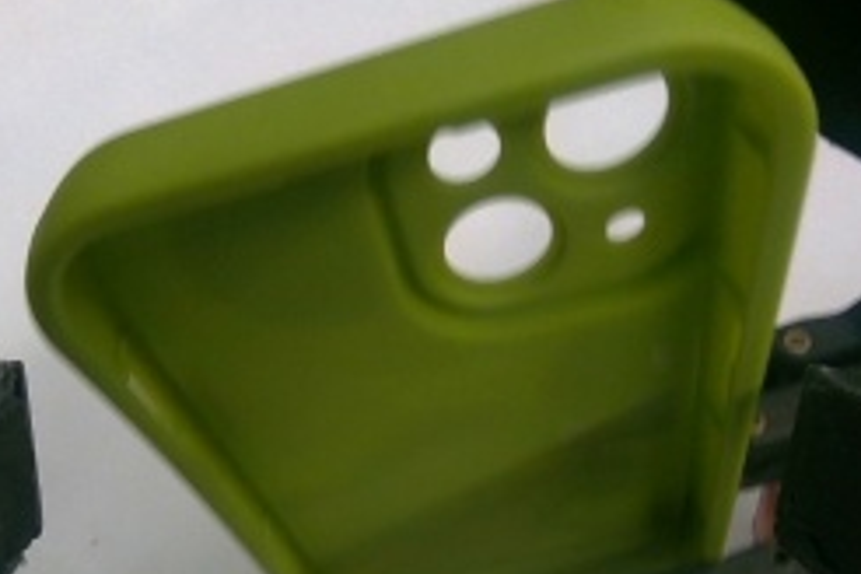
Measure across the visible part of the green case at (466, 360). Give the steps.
Actual size ≈ 8.3 cm
Edge pixels: (170, 457), (786, 257)
Apparent size = √((786 - 170)² + (457 - 257)²) = 648 px
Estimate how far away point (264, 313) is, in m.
0.099
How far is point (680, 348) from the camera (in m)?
0.107
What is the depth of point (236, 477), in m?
0.120
